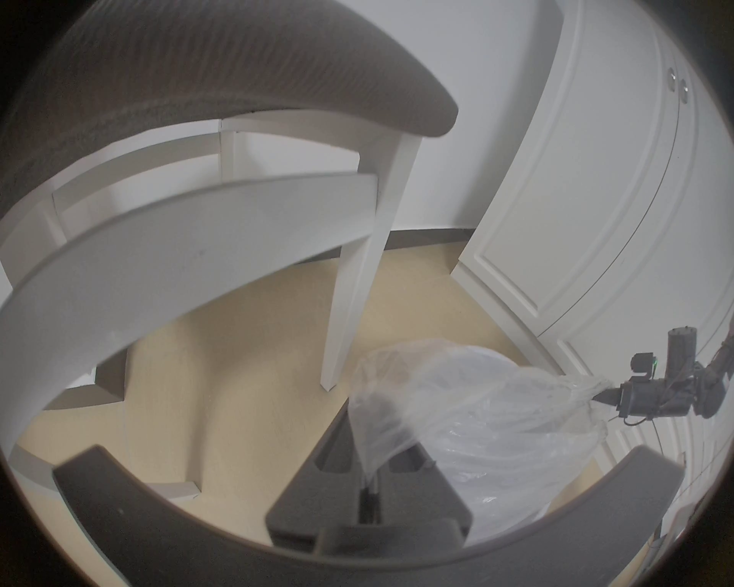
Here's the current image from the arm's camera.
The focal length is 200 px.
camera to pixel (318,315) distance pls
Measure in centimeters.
About 49.5 cm

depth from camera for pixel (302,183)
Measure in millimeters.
About 71 mm

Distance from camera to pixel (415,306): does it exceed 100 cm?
Nope

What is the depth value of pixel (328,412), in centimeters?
About 34.2 cm

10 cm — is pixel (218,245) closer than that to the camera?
Yep

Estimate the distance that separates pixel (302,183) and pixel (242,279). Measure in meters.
About 0.046 m

